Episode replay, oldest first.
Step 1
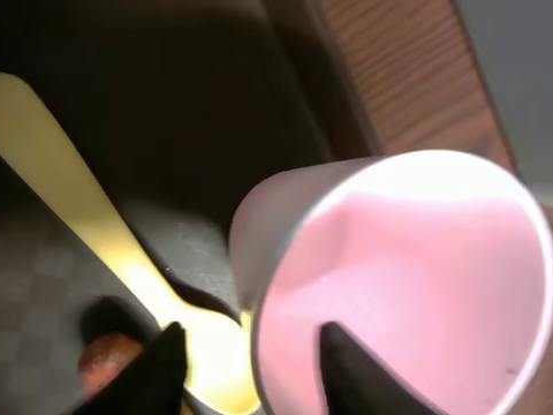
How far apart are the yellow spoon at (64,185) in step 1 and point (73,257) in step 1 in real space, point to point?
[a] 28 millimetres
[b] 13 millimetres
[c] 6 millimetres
[a]
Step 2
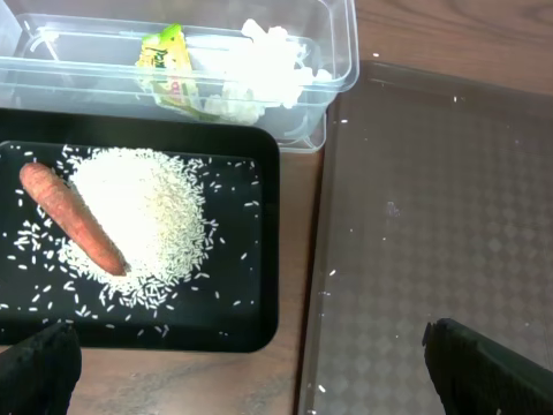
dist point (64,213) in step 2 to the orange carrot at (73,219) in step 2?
9 millimetres.
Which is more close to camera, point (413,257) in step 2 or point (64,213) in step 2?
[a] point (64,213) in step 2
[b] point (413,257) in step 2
[a]
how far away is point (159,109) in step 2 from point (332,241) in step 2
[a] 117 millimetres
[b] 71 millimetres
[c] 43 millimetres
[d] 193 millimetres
[d]
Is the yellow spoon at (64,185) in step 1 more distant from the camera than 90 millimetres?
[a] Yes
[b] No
[a]
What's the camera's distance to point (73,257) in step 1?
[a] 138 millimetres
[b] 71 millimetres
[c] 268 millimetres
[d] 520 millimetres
[a]
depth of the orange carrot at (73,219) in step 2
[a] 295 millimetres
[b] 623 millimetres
[a]
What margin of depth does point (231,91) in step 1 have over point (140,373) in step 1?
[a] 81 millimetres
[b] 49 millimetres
[a]
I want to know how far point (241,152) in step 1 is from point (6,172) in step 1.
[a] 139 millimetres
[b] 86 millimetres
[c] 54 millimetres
[b]
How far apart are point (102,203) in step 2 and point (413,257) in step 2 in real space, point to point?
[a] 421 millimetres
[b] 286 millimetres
[b]
